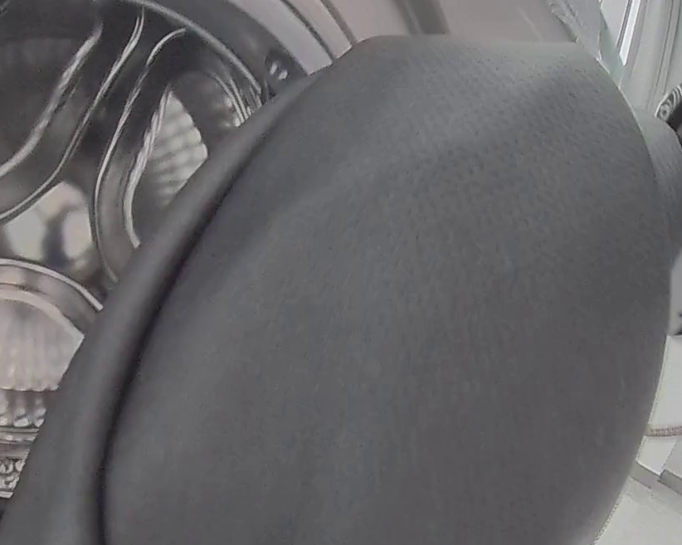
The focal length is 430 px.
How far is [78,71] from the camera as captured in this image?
0.371 meters

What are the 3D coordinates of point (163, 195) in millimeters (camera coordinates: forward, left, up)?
(458, 191, 90)

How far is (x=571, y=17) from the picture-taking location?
30.2cm

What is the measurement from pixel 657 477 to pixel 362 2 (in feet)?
8.453

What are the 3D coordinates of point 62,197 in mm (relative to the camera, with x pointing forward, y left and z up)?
(375, 262, 84)

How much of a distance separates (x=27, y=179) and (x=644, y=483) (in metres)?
2.689

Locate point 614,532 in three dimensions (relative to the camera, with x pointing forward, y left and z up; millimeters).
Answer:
(1159, -979, -851)

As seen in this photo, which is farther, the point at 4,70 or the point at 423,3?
the point at 4,70

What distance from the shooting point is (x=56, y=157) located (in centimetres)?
36.3

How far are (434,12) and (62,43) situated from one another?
0.343 m

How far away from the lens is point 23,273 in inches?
14.45

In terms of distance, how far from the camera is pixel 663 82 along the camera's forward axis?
77.16 inches

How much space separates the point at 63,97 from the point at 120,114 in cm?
5.8

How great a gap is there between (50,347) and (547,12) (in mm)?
542

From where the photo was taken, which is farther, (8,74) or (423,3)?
(8,74)

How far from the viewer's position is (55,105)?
1.182ft

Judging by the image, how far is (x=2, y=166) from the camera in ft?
1.100

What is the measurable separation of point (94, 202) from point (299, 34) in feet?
1.003

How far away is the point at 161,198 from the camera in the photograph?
45.7 centimetres

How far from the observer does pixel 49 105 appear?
1.172ft
